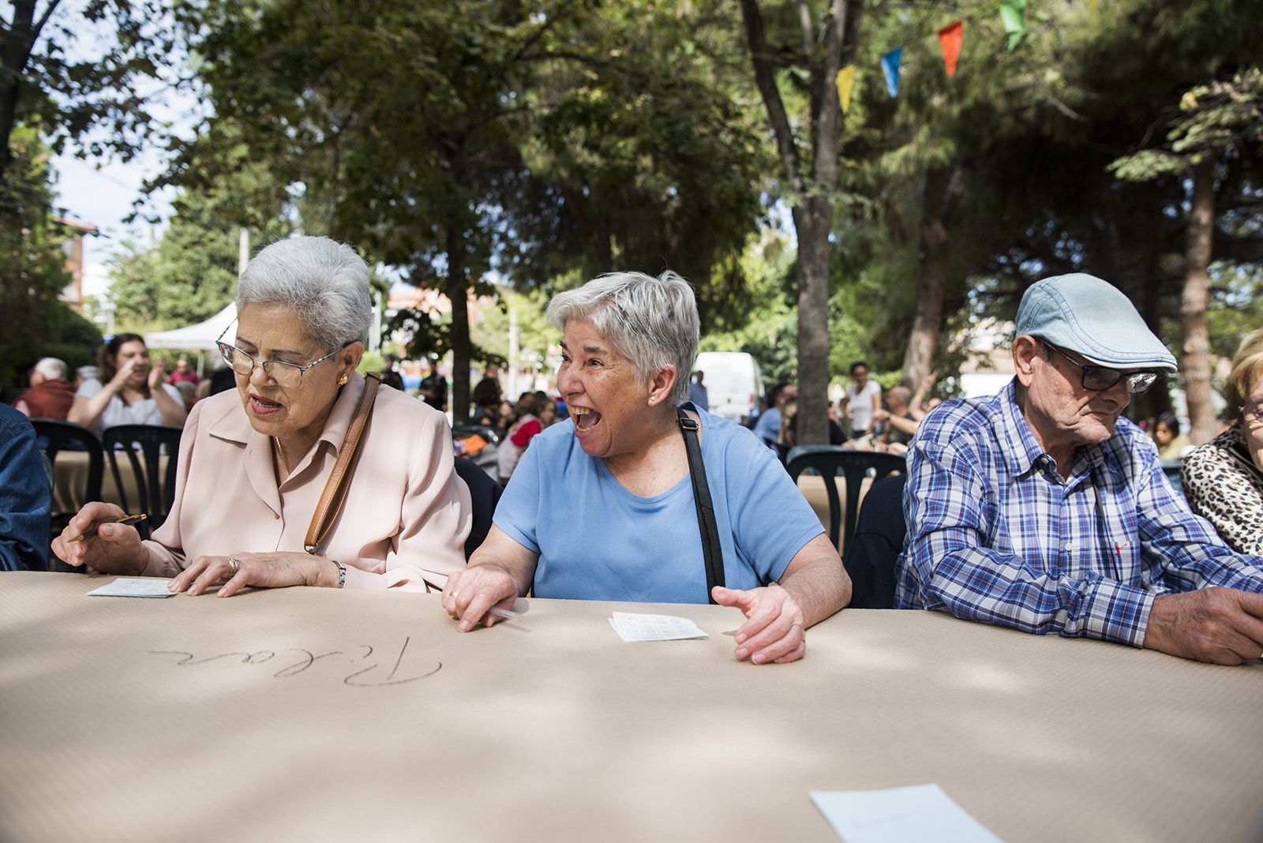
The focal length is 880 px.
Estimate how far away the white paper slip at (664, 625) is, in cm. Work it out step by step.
Edges: (612, 627), (706, 633)
Real size ≈ 17.4 cm
Apparent size = √((706 − 612)² + (633 − 627)²) = 94 px
Depth = focal length × real size / apparent size = 880 × 17.4 / 94 = 162.9 cm
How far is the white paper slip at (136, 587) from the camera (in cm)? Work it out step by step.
Edges: (86, 594), (176, 594)
Real size ≈ 18.1 cm
Apparent size = 176 − 86 = 90 px
Depth = focal length × real size / apparent size = 880 × 18.1 / 90 = 177.0 cm
